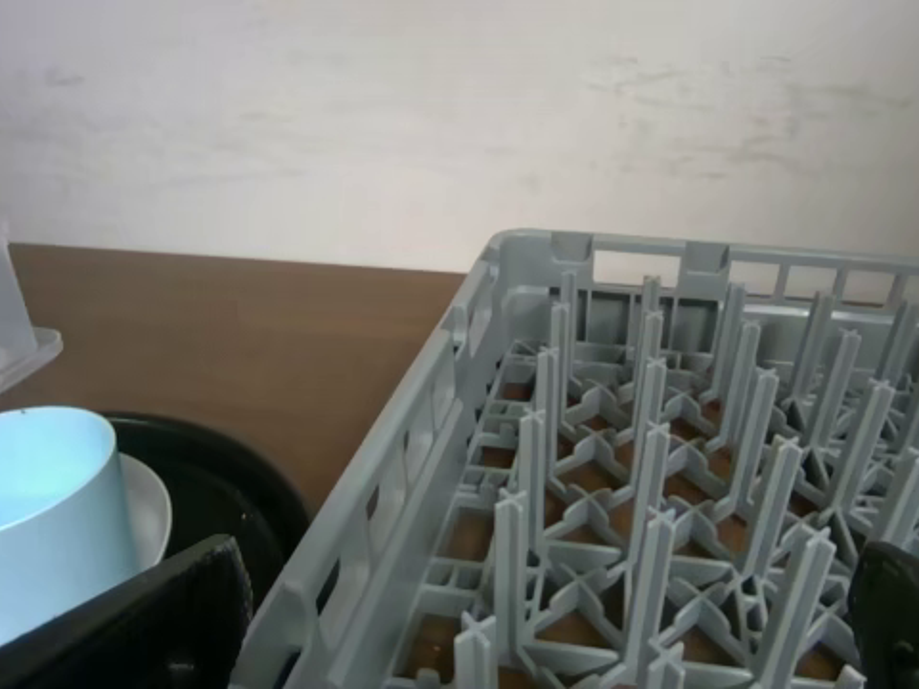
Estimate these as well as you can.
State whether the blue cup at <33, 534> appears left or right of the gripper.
left
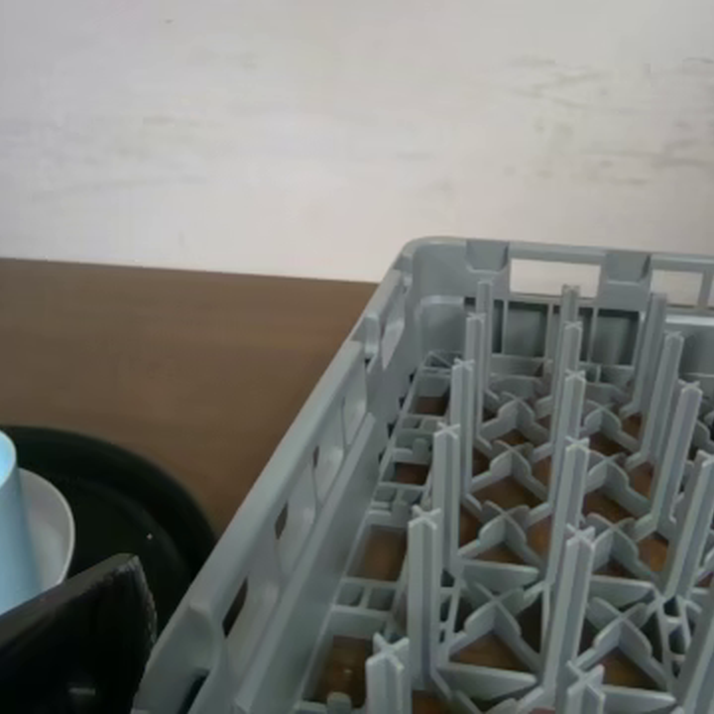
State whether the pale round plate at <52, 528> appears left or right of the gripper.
left
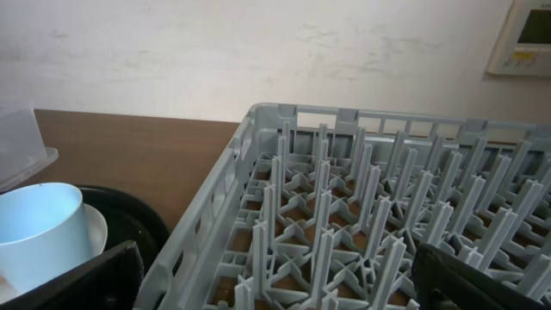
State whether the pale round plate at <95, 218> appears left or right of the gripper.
left
